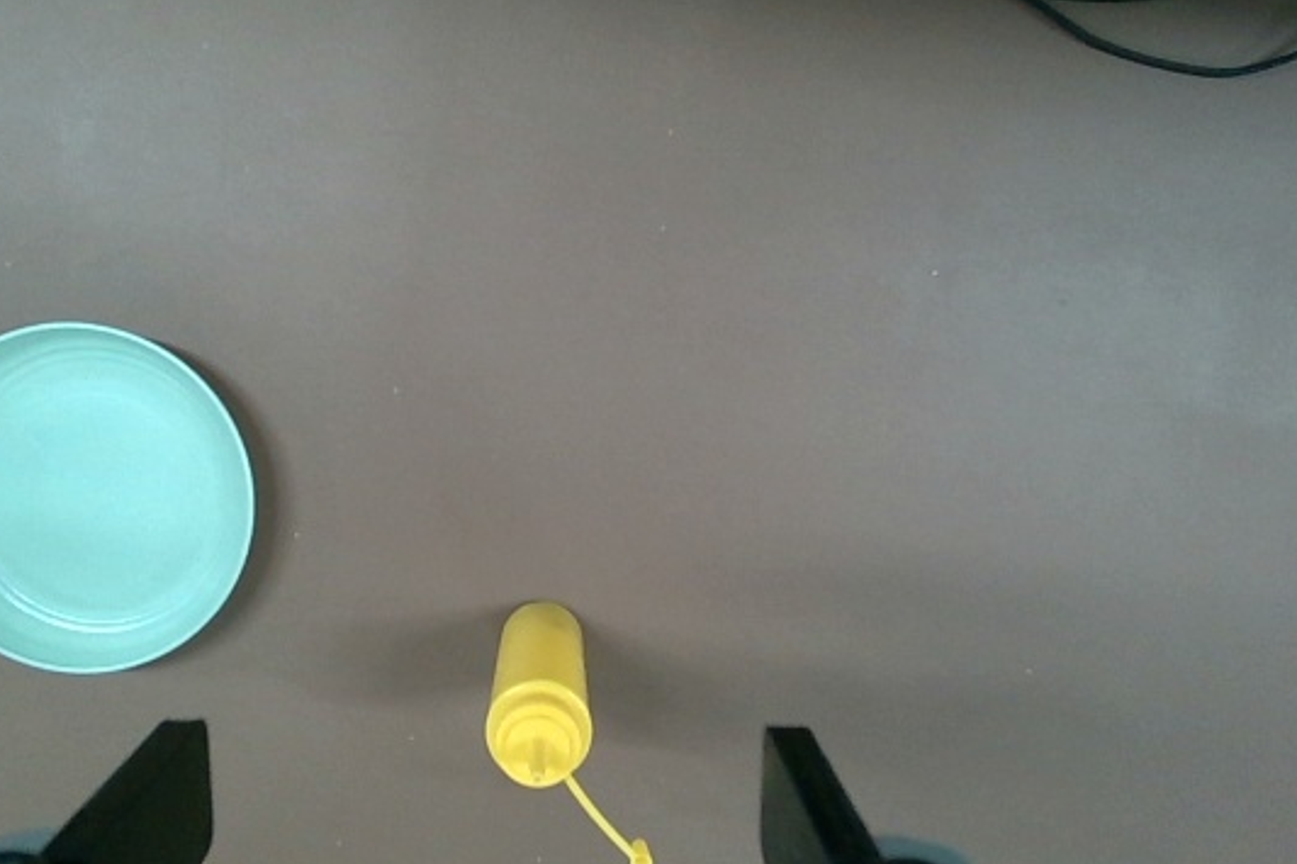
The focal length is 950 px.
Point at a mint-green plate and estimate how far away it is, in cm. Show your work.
Pixel: (76, 473)
Opposite edges: (75, 324), (75, 670)
Apparent size = 670 - 324 = 346 px
Actual size ~ 19.6 cm
Depth = focal length * actual size / apparent size = 950 * 19.6 / 346 = 53.8 cm
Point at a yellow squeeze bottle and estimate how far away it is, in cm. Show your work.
Pixel: (541, 721)
Opposite edges: (499, 765), (592, 736)
Apparent size = sqrt((592 - 499)**2 + (765 - 736)**2) = 97 px
Actual size ~ 4.3 cm
Depth = focal length * actual size / apparent size = 950 * 4.3 / 97 = 42.1 cm
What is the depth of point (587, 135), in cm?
53.1
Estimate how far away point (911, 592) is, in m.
0.553
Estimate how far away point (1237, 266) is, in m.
0.540
